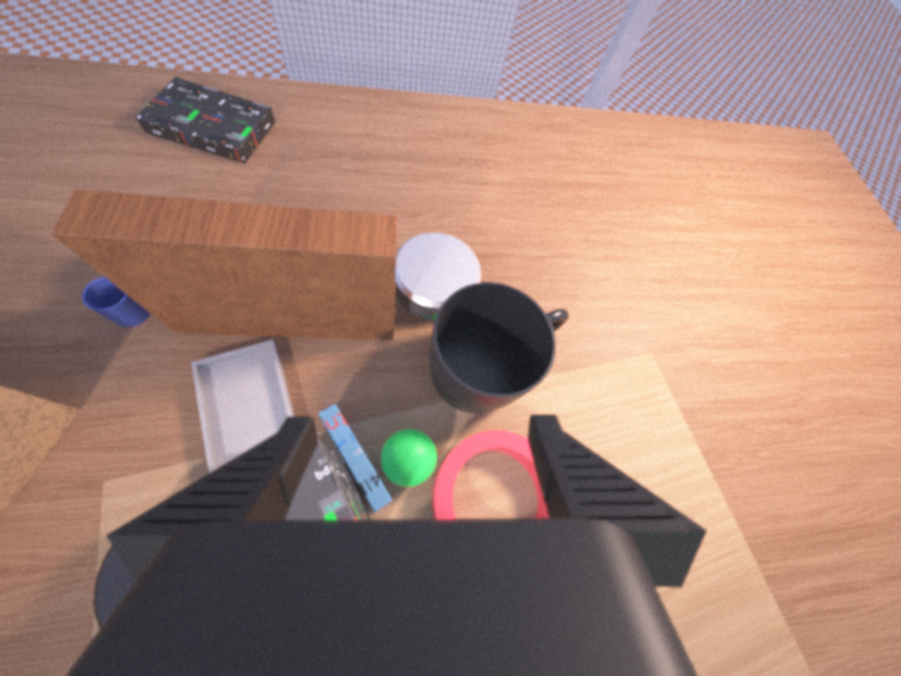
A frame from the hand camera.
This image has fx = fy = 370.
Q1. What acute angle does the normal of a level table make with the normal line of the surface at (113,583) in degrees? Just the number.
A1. 0

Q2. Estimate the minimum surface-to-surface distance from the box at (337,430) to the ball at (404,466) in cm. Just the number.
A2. 0.6

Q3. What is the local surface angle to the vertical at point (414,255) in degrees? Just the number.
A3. 90

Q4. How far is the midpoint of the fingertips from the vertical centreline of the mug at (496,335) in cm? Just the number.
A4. 11.1

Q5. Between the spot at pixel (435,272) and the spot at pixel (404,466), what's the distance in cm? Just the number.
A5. 17.4

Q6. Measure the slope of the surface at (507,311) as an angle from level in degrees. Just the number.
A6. 87

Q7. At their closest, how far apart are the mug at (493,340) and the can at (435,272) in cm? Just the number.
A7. 1.0

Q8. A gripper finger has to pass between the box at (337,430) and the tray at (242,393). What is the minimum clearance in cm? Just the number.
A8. 2.2

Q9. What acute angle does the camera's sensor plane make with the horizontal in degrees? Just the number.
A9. 25

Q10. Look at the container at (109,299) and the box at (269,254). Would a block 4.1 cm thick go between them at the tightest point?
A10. no

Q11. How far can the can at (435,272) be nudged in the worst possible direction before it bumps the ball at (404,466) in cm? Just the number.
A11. 10.9

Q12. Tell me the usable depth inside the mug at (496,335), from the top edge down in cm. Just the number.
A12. 7.2

